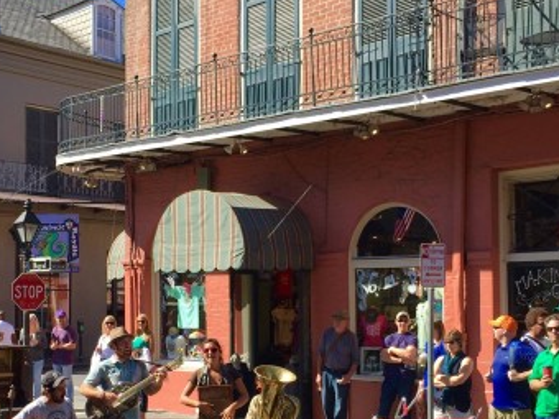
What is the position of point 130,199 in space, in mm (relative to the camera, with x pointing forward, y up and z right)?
(16250, 170, -2552)

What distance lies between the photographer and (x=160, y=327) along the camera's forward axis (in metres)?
15.9

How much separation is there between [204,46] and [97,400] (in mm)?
7748

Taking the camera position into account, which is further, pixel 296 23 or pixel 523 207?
pixel 296 23

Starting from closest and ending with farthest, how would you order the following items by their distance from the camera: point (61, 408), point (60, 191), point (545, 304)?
point (61, 408) → point (545, 304) → point (60, 191)

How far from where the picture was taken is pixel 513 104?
11.2 metres

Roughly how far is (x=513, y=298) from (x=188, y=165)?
5.94m

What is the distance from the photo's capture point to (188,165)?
15.3 m

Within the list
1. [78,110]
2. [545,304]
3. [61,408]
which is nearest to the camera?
[61,408]

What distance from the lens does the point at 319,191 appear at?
528 inches

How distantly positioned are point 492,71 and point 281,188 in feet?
12.3

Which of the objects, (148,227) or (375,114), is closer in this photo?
(375,114)

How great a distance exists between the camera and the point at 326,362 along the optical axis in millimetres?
12340

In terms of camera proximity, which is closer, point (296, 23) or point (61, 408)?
point (61, 408)

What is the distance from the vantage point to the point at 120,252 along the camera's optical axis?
54.6 feet

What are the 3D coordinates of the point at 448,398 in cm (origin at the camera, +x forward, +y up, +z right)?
(1025, -201, 179)

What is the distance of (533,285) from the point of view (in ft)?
37.3

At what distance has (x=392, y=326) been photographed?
42.0ft

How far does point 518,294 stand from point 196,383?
4.38m

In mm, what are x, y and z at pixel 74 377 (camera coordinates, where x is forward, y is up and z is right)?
(21112, -3758, -4583)

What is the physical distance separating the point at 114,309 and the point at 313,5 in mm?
14995

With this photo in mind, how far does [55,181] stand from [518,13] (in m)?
17.8

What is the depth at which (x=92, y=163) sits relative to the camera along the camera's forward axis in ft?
52.4
